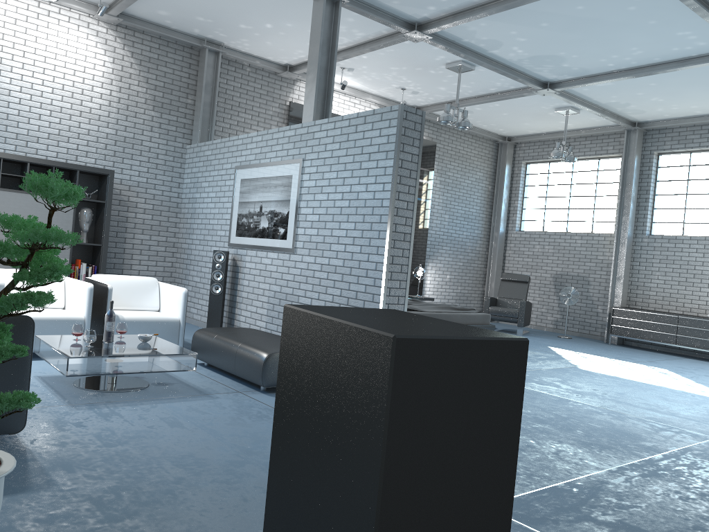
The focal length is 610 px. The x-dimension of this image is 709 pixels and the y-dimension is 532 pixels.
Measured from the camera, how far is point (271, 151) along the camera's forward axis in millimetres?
7069

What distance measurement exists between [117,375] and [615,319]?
889cm

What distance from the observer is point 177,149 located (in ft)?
28.9

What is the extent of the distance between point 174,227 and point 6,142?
2.35 metres

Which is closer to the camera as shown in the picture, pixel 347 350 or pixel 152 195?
pixel 347 350

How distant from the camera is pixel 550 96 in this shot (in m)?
9.94

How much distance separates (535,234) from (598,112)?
322 centimetres

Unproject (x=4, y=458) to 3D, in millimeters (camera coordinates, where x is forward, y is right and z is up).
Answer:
(2215, -1263, -696)

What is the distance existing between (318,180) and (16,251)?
13.5 ft

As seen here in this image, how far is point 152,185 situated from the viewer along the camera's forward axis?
340 inches

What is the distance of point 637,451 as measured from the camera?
4078mm

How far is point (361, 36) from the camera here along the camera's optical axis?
8027mm

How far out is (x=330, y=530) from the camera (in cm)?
59

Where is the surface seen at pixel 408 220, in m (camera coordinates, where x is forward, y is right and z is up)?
(5.58, 0.49, 0.41)

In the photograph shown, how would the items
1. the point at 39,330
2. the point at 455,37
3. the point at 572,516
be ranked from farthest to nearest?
the point at 455,37, the point at 39,330, the point at 572,516

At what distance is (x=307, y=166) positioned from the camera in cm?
650

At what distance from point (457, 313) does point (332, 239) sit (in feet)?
12.4

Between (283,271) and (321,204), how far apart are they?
940mm

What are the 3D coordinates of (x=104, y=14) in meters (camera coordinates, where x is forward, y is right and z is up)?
(7.74, -3.15, 3.17)

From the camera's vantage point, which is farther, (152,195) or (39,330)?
(152,195)

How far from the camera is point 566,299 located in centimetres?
1213

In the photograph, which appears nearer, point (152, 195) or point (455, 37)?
point (455, 37)

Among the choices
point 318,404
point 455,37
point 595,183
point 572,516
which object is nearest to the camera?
point 318,404
